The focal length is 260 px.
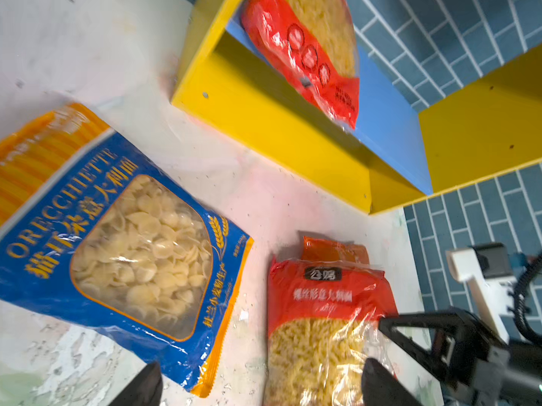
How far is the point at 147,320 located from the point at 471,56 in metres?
0.842

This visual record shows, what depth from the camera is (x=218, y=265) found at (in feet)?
1.001

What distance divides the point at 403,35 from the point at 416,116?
0.161 m

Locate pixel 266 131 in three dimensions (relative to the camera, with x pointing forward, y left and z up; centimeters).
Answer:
(46.7, 1.0, 11.6)

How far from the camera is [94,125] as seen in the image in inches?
10.03

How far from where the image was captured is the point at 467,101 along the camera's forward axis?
558mm

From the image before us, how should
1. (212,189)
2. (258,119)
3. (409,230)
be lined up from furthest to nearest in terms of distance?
(409,230)
(258,119)
(212,189)

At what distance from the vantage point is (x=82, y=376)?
8.43 inches

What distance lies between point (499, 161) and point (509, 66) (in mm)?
181

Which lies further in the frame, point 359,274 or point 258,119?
point 258,119

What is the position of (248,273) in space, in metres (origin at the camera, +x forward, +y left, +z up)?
(0.365, 0.034, -0.098)

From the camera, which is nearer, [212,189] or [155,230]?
[155,230]

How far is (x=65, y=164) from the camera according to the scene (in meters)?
0.219

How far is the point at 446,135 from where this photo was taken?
0.568 metres

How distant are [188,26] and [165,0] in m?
0.044

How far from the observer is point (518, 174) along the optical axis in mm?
669

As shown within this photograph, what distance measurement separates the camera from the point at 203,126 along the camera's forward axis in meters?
0.391

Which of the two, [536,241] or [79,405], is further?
[536,241]

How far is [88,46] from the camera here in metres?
0.316

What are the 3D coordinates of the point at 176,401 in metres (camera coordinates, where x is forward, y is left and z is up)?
(0.256, 0.102, -0.200)

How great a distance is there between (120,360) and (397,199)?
58.8 centimetres

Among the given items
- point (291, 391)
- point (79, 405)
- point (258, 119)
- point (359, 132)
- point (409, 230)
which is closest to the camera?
point (79, 405)

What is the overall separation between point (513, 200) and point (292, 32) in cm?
72.0
